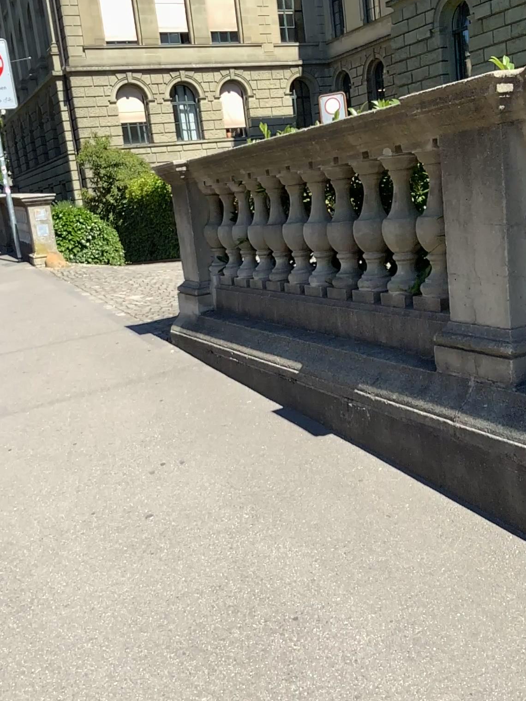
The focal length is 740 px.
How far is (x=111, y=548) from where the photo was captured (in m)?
2.78

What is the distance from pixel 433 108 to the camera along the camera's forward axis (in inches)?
106

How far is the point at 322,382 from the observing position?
12.0 feet

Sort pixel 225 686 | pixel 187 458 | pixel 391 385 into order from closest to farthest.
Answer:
pixel 225 686 < pixel 391 385 < pixel 187 458

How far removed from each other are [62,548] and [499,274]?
190 centimetres

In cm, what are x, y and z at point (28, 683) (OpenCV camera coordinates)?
(-66, 94, 213)

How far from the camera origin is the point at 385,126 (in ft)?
9.84

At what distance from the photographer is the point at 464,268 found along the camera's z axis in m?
2.76

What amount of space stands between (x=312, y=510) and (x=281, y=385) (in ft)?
4.33

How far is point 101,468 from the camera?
3.48 meters

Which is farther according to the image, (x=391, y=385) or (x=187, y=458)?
(x=187, y=458)

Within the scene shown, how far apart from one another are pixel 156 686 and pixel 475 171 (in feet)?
6.46

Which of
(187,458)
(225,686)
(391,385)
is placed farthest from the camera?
(187,458)

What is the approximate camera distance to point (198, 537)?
109 inches

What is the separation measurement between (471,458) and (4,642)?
169 centimetres

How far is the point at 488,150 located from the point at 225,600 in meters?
1.77

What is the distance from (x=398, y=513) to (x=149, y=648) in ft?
3.45

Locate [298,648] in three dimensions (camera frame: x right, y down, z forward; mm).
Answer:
(101, 846, 2111)

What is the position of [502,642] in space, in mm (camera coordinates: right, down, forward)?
(658, 800, 2023)

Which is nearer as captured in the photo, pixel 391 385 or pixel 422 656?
pixel 422 656

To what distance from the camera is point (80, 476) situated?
342 centimetres

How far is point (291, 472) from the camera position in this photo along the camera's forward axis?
3.24m
